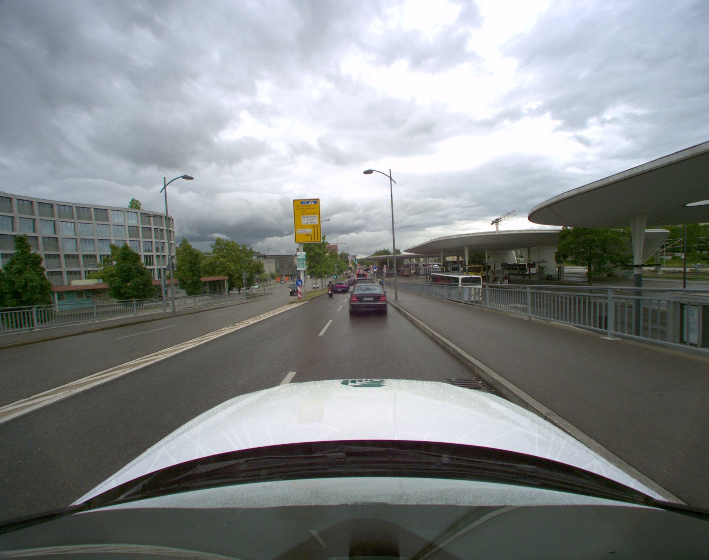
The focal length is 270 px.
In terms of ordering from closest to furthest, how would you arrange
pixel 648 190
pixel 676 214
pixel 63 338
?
pixel 63 338 → pixel 648 190 → pixel 676 214

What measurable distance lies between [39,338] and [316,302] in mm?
12626

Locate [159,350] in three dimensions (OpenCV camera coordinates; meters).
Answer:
(-4.84, 1.72, 6.41)

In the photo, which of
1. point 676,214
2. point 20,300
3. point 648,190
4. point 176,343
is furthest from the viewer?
point 676,214

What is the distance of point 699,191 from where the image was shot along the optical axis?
9.78 m

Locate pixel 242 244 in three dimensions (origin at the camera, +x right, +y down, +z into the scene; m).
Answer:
(-26.19, -7.52, 59.18)

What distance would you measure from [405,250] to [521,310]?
166 feet

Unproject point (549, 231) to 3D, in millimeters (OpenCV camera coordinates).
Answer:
(21355, -5235, 29766)

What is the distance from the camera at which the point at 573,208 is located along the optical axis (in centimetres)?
1406

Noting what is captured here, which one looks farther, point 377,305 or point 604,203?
point 604,203

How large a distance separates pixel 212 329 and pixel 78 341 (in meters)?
3.98

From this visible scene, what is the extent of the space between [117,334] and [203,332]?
12.9ft

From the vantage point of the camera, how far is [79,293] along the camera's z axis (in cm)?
3528

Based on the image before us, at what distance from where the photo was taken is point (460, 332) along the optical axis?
21.2 feet

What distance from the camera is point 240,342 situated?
670 cm

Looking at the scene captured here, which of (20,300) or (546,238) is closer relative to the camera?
(20,300)

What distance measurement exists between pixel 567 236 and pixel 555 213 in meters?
17.1

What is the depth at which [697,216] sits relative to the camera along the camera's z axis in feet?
58.0

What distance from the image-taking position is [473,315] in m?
9.05

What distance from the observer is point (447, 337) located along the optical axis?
6.11m

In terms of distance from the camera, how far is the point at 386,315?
1113cm

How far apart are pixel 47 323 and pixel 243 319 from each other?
801cm

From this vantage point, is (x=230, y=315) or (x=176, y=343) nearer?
(x=176, y=343)
